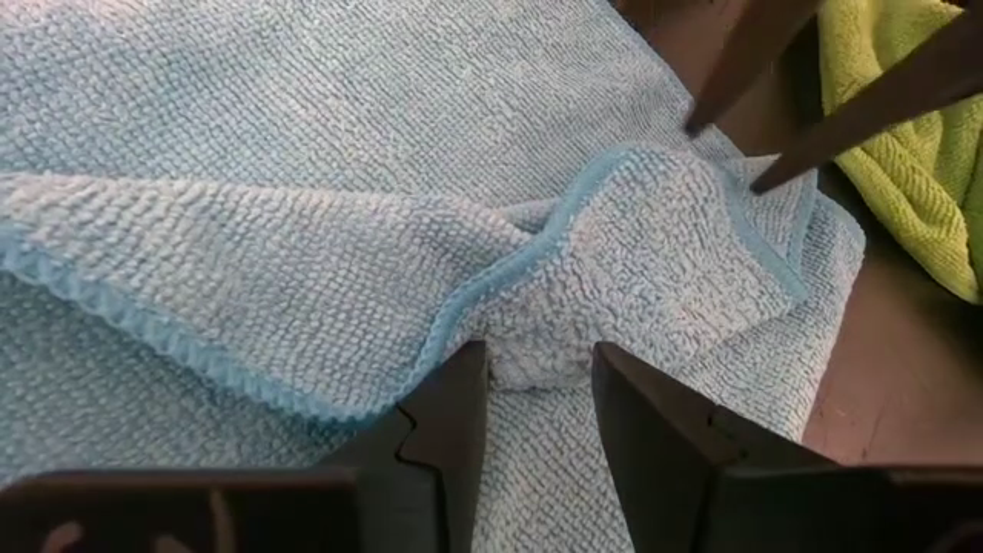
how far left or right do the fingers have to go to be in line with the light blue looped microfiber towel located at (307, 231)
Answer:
left: 4.6 centimeters
